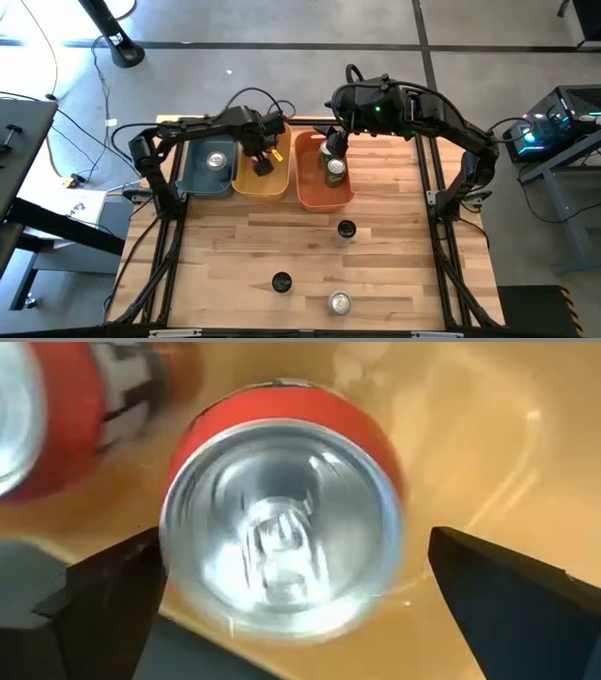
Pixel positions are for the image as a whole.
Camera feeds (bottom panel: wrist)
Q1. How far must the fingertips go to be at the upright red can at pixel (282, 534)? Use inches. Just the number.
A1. 1

